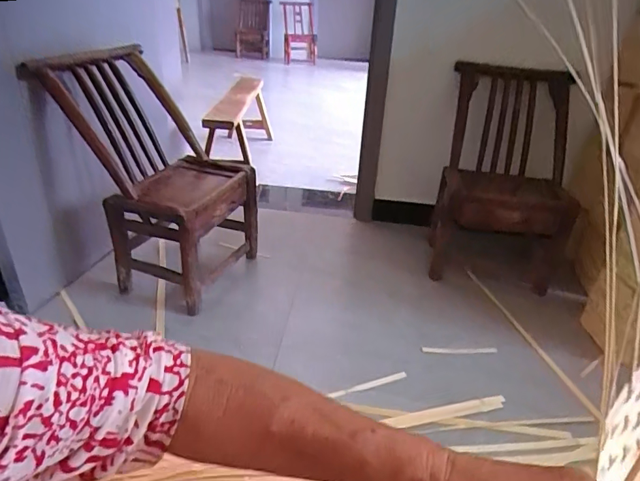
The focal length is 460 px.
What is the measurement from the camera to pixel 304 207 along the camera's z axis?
2.263 meters

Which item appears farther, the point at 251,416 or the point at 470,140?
the point at 470,140

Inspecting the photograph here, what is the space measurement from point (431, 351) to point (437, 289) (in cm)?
31.3

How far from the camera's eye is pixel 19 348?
0.777ft

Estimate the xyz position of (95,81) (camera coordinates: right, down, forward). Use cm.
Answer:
(-65.1, -46.0, 133.0)

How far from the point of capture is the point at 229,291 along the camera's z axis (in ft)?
5.002

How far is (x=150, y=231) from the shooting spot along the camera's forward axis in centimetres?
126.1

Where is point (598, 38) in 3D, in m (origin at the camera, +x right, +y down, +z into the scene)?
(0.579, -0.420, 0.955)

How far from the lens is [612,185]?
3.667 ft

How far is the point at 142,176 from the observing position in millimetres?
1380

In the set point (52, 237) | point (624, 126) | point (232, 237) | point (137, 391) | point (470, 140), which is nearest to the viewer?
point (137, 391)

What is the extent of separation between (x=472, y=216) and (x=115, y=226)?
41.81 inches

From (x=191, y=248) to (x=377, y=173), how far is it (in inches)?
31.19

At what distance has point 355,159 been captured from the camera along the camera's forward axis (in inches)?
89.81

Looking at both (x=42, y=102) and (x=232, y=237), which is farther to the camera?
(x=232, y=237)

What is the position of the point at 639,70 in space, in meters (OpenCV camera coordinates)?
(0.702, -0.374, 1.011)

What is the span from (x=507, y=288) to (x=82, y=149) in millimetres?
1304

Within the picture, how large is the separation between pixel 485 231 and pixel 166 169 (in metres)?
1.047

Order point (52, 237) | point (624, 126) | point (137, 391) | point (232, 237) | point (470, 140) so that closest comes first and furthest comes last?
point (137, 391)
point (624, 126)
point (52, 237)
point (470, 140)
point (232, 237)

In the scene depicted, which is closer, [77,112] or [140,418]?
[140,418]

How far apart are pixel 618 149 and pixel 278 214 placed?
1244mm

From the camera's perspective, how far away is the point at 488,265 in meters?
1.457

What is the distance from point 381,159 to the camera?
1.652 meters
